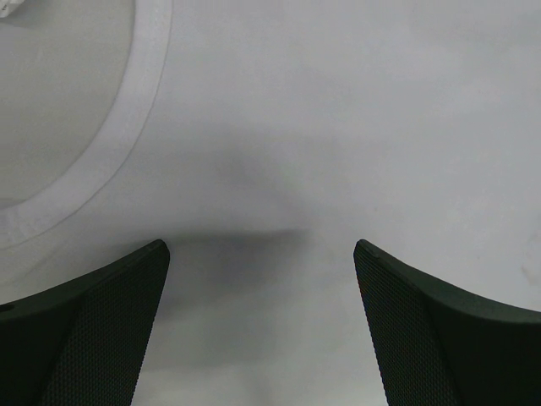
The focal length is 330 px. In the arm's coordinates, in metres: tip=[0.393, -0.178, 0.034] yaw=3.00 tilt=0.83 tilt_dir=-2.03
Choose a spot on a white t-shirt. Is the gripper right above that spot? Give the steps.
White t-shirt: pixel (269, 134)
Spot straight below the gripper: (248, 241)
Gap right in the image: about 0.011 m
Gap up in the image: about 0.053 m
Image right, in the arm's axes = (cos(yaw), sin(yaw)) = (cos(3.00), sin(3.00)) = (-0.990, 0.141)
Image up, in the arm's axes = (-sin(yaw), cos(yaw)) = (-0.141, -0.990)
Move = gap right * image right + gap up * image up = 0.011 * (-0.990, 0.141) + 0.053 * (-0.141, -0.990) = (-0.018, -0.051) m
Goal = tip + move = (0.393, -0.178) + (-0.018, -0.051) = (0.375, -0.229) m
Distance to move = sqrt((-0.018)^2 + (-0.051)^2) = 0.054 m
Lined up (within 0.02 m)? 0.054 >= 0.02, so no
